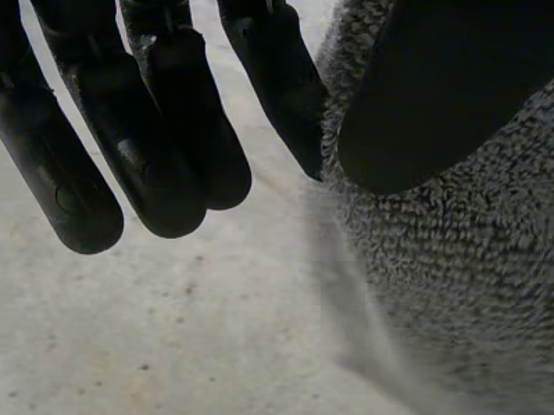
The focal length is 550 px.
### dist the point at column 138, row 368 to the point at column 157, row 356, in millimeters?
approx. 27 mm

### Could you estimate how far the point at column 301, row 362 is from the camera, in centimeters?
approx. 56.9 cm

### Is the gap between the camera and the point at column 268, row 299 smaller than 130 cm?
yes

